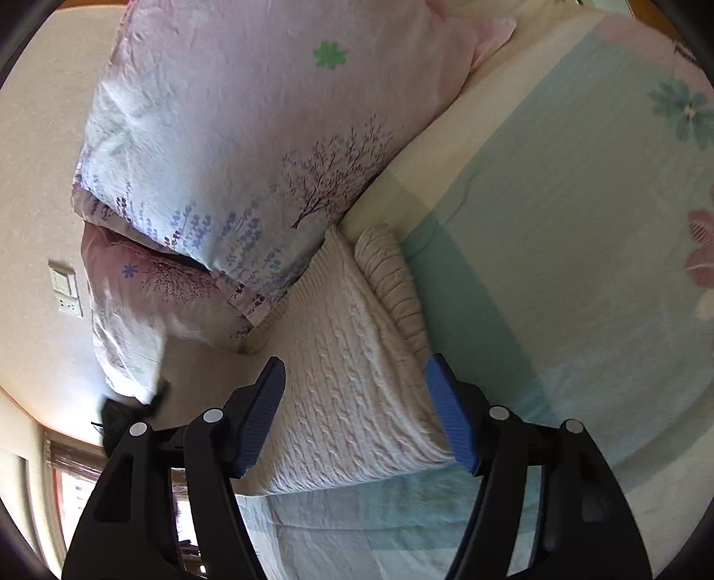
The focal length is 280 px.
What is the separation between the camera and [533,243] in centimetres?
13.2

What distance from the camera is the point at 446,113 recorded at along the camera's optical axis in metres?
0.208

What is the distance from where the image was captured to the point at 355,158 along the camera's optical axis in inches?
9.66

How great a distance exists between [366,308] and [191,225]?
22.5 cm

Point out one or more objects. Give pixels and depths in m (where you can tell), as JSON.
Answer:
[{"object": "switch plate", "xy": [65, 290]}, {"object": "cream cable-knit sweater", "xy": [353, 379]}, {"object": "pastel checked sheet", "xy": [558, 250], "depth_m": 0.119}]

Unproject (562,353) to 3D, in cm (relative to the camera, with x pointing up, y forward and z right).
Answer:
(-3.2, 10.7, 10.4)

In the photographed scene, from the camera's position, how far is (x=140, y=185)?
0.220 m

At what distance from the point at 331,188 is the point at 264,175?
70mm

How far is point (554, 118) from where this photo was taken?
0.397 feet

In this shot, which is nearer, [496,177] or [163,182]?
[496,177]

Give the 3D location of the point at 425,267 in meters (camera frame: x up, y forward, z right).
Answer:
(0.017, 0.197, 0.051)

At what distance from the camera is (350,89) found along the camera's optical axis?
181 millimetres

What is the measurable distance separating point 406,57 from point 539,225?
0.166 metres

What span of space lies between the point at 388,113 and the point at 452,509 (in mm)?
308

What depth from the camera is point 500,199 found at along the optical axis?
154 mm

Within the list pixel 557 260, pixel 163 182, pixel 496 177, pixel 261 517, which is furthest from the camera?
pixel 261 517

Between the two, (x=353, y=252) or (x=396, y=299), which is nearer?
(x=396, y=299)

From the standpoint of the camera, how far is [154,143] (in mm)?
187
